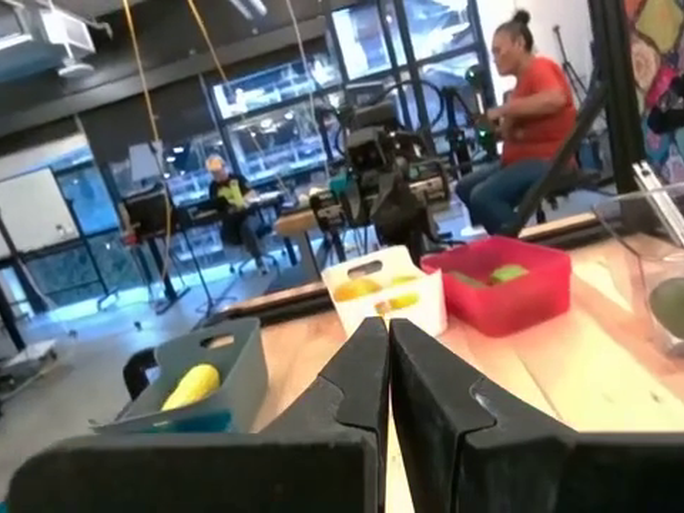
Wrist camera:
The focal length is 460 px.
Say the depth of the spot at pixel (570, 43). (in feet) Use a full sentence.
From the lens, the spot at pixel (570, 43) is about 12.6 ft away.
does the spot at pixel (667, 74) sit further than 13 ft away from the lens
Nope.
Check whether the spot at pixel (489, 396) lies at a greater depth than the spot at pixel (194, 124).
Nope.
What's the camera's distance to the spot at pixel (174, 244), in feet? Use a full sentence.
The image puts the spot at pixel (174, 244) at a depth of 14.5 ft.
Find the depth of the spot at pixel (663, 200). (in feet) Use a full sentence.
The camera sees the spot at pixel (663, 200) at a depth of 1.9 ft.
